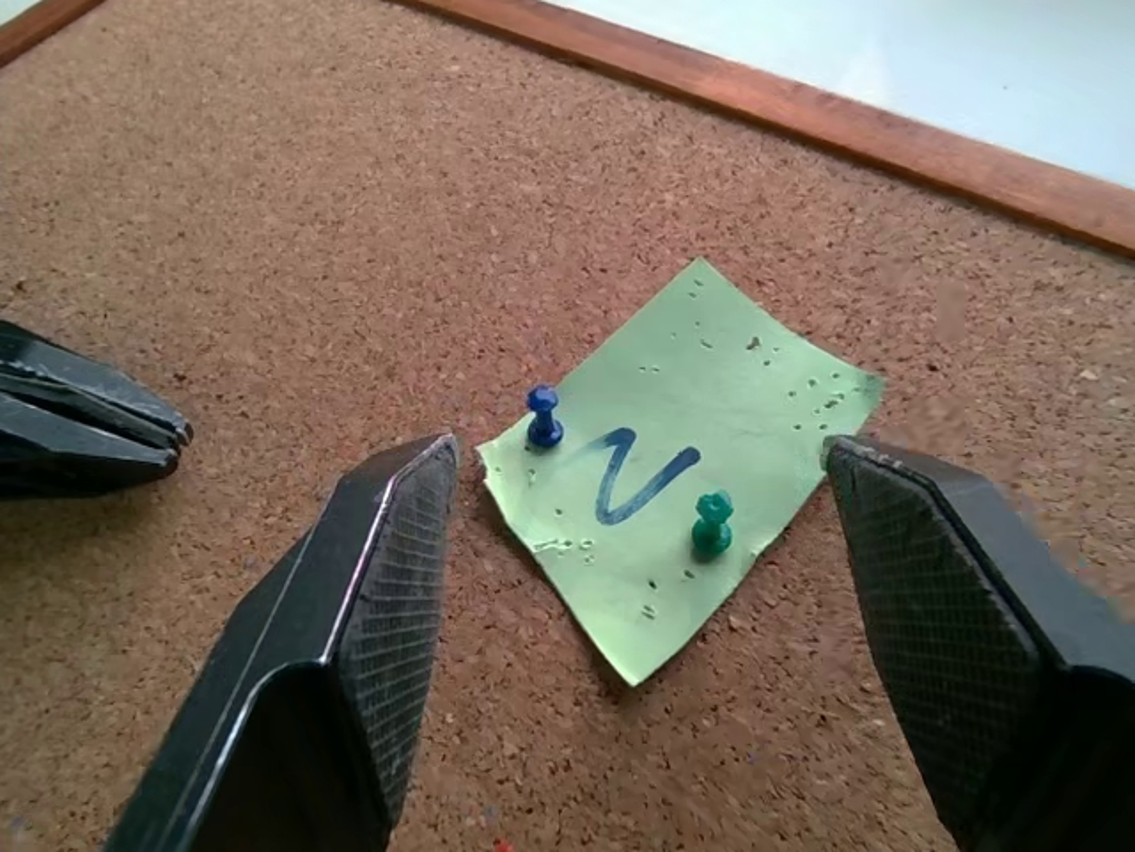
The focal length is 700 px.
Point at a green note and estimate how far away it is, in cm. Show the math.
Pixel: (710, 426)
Edges: (595, 350), (767, 548)
Apparent size = sqrt((767 - 595)^2 + (548 - 350)^2) = 262 px
Real size ≈ 5.5 cm
Depth = focal length * real size / apparent size = 700 * 5.5 / 262 = 14.7 cm
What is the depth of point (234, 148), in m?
0.199
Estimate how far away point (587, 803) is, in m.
0.110
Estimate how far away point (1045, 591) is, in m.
0.062
